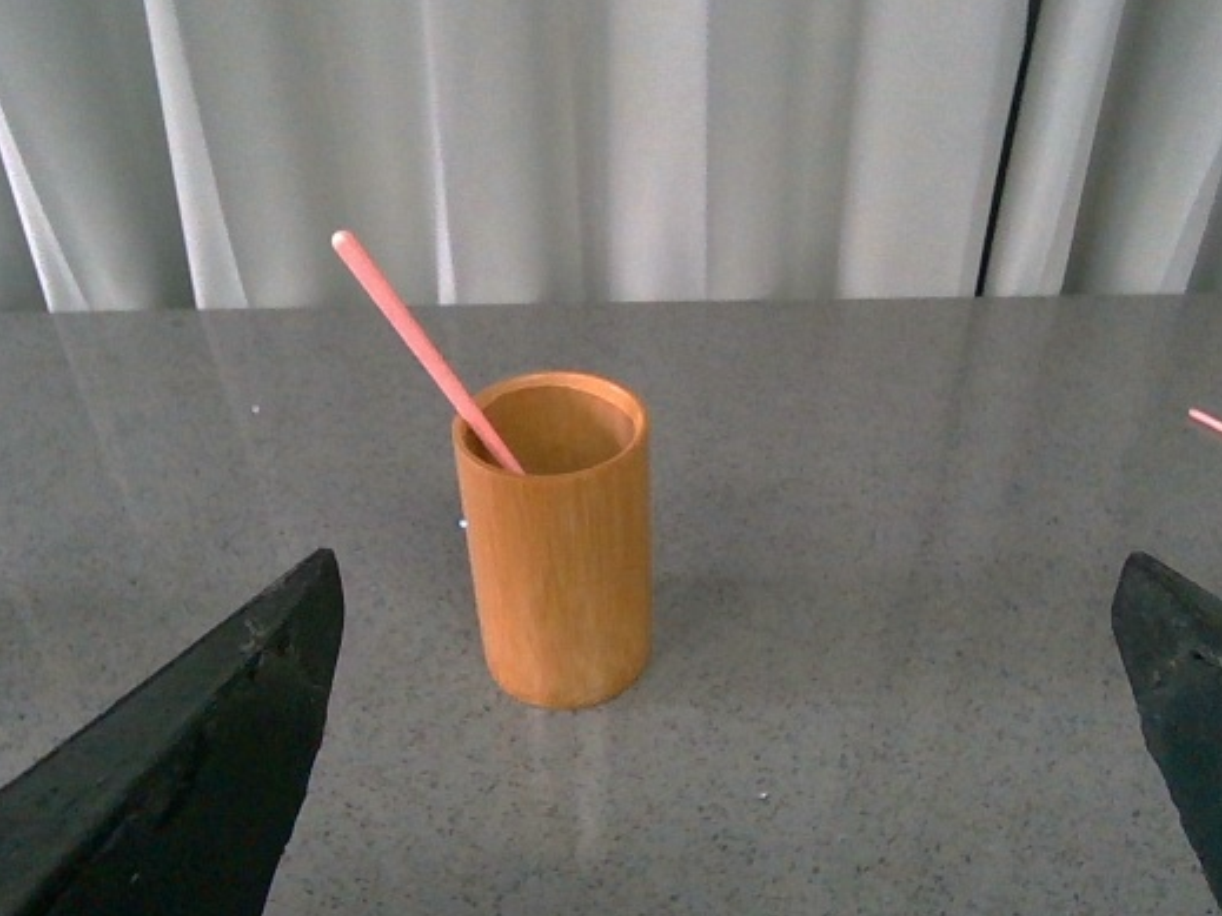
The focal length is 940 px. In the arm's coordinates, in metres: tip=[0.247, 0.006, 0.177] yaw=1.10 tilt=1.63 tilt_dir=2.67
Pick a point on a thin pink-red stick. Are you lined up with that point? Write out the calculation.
Thin pink-red stick: at (347, 248)
Going straight down, the gripper lands: below the image
Gap right in the image: about -0.104 m
Gap up in the image: about 0.217 m
Image right, in the arm's axes = (cos(yaw), sin(yaw)) = (cos(1.10), sin(1.10)) = (0.454, 0.891)
Image up, in the arm's axes = (-sin(yaw), cos(yaw)) = (-0.891, 0.454)
Move = gap right * image right + gap up * image up = -0.104 * (0.454, 0.891) + 0.217 * (-0.891, 0.454) = (-0.241, 0.006) m
New position = tip + move = (0.247, 0.006) + (-0.241, 0.006) = (0.006, 0.012) m
Length of the move = sqrt((-0.241)^2 + 0.006^2) = 0.241 m
Lined up (within 0.02 m)? 0.241 >= 0.02, so no
